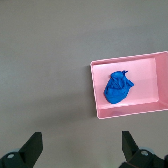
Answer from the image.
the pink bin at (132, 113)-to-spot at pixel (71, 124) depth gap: 110mm.
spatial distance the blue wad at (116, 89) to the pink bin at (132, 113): 125mm.
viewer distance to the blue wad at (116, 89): 608mm.
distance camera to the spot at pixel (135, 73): 627mm.
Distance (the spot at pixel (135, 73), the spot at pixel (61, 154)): 548mm.
